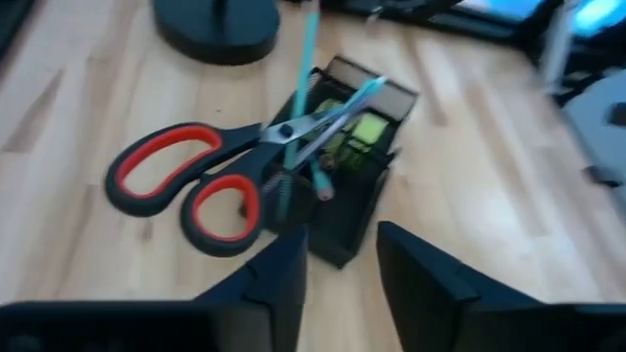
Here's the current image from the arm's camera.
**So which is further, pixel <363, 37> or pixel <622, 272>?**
pixel <363, 37>

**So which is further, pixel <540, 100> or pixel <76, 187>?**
pixel <540, 100>

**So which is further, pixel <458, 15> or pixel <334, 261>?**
pixel <458, 15>

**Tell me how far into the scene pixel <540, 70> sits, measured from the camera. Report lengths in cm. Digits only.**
57.8

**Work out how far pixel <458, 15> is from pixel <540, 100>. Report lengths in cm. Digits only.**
20.0

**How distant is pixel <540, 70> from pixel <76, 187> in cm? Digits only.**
69.8

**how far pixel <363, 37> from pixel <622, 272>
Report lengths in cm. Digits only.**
44.1

